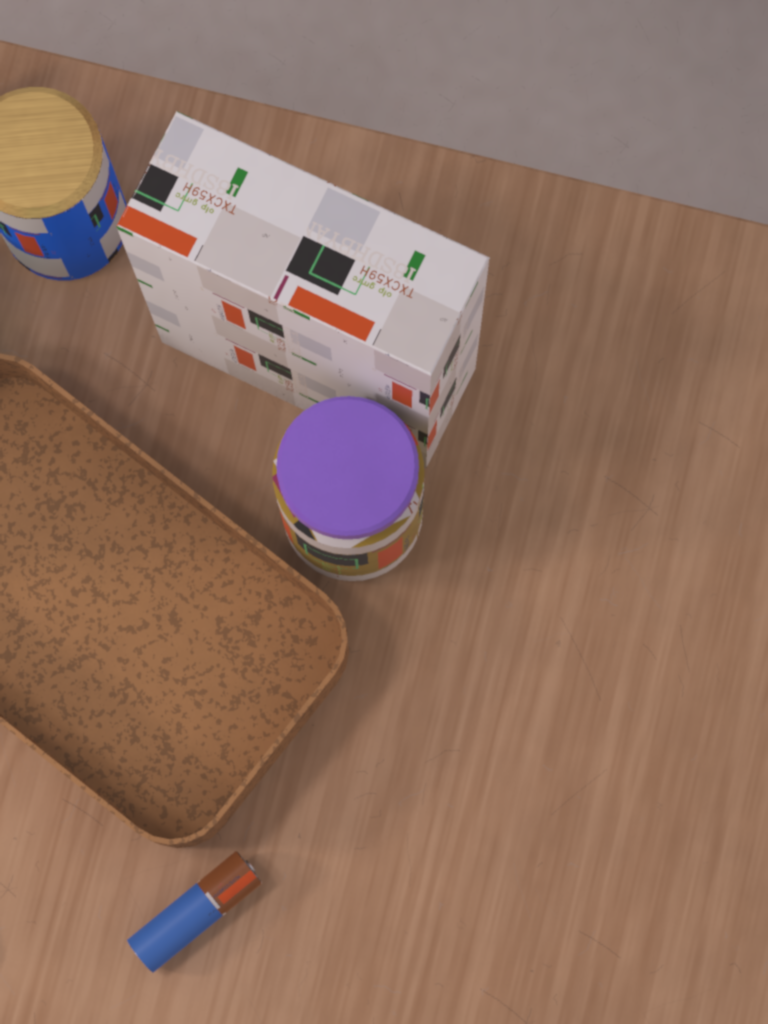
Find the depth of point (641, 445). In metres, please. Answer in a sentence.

The depth is 1.30 m.

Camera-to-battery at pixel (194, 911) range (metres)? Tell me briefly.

Somewhere near 1.24 m.

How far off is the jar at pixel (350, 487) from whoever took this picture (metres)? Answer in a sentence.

Its depth is about 1.16 m.

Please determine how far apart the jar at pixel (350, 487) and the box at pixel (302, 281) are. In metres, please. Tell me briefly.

Roughly 0.11 m.

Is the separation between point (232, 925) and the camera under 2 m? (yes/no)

Yes.

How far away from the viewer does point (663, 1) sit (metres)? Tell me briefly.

Roughly 2.15 m.

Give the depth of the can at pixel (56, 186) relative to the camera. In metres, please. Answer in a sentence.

Its depth is about 1.20 m.

